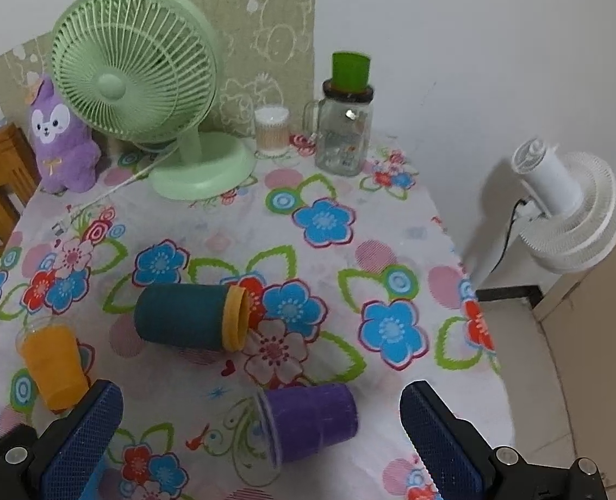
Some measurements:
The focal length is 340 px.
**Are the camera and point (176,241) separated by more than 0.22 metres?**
Yes

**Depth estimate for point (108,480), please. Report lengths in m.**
0.221

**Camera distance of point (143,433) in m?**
0.260

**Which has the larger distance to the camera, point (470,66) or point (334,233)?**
point (470,66)

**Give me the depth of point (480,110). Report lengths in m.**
0.595

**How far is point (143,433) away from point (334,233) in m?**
0.329

